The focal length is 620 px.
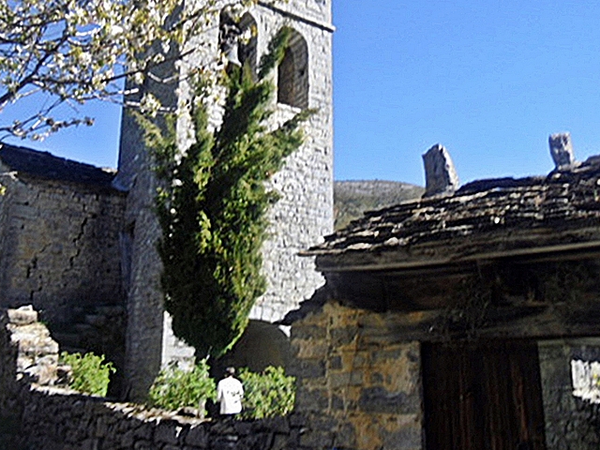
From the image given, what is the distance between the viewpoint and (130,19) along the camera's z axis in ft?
18.2

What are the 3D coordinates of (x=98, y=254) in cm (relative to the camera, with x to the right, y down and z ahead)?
(-426, 63, 1329)

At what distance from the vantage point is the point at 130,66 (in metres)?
6.15

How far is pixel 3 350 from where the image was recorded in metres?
9.89

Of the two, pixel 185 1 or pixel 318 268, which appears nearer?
pixel 318 268

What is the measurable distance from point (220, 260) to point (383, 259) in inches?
203

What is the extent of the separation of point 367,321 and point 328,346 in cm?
42

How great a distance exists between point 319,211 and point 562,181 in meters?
9.13

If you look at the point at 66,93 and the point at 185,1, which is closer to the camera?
the point at 66,93

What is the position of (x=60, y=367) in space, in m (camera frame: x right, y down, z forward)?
(-3.36, 1.99, 8.78)

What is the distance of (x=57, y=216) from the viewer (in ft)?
42.5

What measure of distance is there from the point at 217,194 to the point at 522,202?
583 cm

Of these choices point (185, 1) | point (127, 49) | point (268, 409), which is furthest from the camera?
point (185, 1)

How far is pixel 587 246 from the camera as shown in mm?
3786

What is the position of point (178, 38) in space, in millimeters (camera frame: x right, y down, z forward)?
(-1076, -1652, 5585)

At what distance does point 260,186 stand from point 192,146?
1.19 meters

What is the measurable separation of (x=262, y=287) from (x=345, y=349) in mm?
4886

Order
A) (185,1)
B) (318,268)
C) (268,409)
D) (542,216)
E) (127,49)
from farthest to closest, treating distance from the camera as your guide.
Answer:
(185,1) → (268,409) → (127,49) → (318,268) → (542,216)

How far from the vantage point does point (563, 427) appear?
8.41 meters

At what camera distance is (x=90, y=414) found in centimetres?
697

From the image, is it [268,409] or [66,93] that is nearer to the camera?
[66,93]

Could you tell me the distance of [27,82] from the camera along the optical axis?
5261 mm

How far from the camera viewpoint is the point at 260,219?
31.8ft
